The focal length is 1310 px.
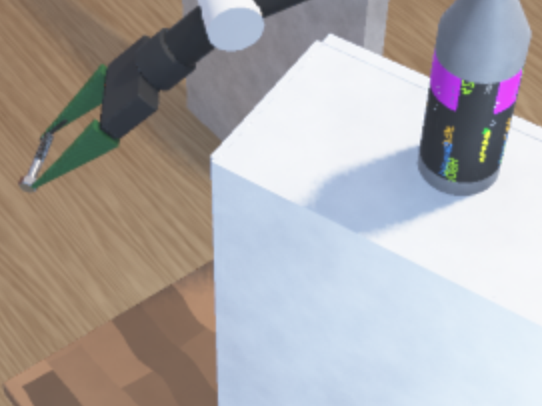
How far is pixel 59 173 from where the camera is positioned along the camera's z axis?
1379 millimetres

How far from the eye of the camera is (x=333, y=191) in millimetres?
972

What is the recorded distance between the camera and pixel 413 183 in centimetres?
97.9

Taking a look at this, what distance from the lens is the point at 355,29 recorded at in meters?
2.39

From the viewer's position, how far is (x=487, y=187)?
3.191ft
